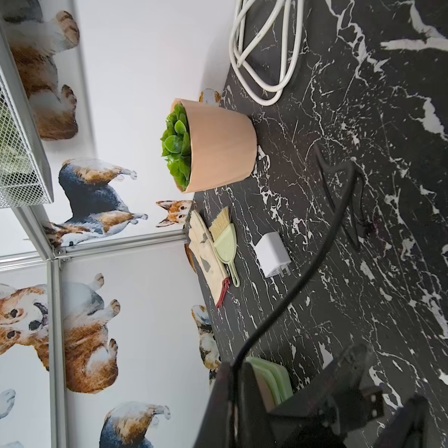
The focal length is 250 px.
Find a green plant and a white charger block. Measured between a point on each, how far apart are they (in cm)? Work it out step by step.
Green plant: pixel (176, 136), depth ≈ 34.9 cm
White charger block: pixel (273, 257), depth ≈ 38.0 cm
Gap across the image ≈ 21.3 cm
Depth gap = 38.0 − 34.9 = 3.1 cm
Total distance = √(gap across the image² + depth gap²) = √(21.3² + 3.1²) = 21.5 cm
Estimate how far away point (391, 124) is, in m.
0.229
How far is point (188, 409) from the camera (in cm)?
72.0
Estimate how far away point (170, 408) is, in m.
0.706
